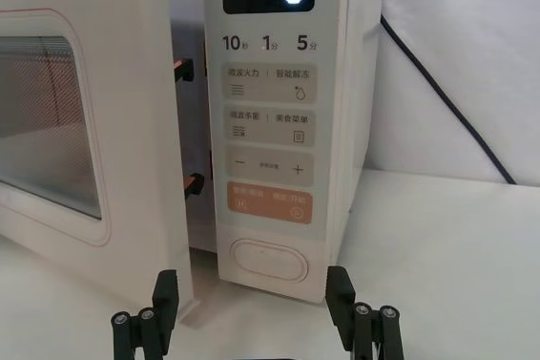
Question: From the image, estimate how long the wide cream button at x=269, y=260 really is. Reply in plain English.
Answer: The length of the wide cream button at x=269, y=260 is about 5.7 cm.

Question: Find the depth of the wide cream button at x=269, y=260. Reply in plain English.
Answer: Along the camera's viewing axis, the wide cream button at x=269, y=260 is 26.5 cm out.

